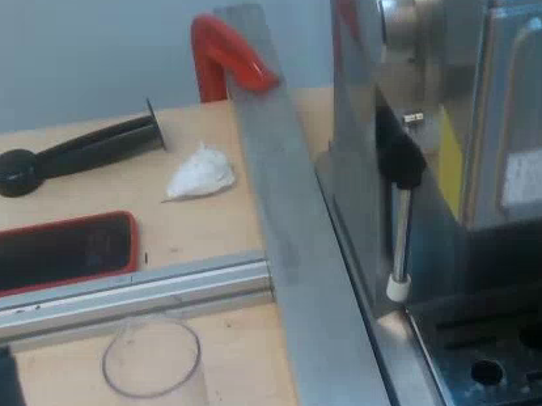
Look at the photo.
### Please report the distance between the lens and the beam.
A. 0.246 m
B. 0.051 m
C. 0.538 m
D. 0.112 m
C.

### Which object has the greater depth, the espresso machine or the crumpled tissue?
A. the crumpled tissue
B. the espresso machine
A.

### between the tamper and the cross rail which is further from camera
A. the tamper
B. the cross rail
A.

